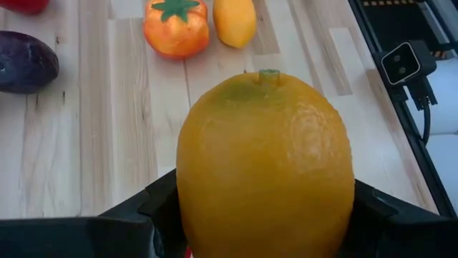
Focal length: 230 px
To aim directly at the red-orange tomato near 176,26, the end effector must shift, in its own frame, up.
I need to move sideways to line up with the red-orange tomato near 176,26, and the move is 7 cm to the left.
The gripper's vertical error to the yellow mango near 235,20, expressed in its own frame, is 9 cm up.
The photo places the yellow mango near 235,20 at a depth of 27 cm.
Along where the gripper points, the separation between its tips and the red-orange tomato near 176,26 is 17 cm.
